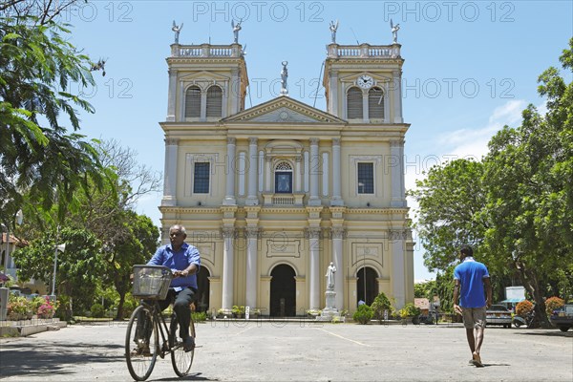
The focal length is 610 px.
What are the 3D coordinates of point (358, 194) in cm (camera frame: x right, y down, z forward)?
(472, 22, 3988)

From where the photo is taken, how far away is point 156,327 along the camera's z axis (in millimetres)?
6504

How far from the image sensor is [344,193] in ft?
131

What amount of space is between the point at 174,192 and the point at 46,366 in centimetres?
3134

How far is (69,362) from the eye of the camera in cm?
916

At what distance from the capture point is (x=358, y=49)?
4200 cm

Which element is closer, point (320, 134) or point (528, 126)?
point (528, 126)

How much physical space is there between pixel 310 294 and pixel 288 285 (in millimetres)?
2165

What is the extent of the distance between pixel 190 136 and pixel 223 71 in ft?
16.6

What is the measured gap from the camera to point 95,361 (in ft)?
30.6

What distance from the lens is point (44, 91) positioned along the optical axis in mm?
11266

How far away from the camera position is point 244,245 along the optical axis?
128ft

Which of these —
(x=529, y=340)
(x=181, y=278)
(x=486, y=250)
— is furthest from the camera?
(x=486, y=250)

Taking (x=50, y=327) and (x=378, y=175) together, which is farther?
(x=378, y=175)

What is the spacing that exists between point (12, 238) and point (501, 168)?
4048cm

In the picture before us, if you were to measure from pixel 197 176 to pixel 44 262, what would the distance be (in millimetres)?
11202

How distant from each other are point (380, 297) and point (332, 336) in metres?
17.6

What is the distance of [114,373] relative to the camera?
7.36 metres

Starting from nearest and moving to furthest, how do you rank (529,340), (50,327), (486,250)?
1. (529,340)
2. (50,327)
3. (486,250)

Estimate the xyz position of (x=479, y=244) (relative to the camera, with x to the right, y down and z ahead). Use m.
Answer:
(10.37, 2.89, 32.66)

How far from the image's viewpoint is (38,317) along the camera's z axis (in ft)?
69.5

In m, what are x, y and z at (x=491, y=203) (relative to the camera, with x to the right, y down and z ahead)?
(7.62, 0.48, 22.64)

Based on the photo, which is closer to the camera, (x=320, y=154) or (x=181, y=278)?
(x=181, y=278)
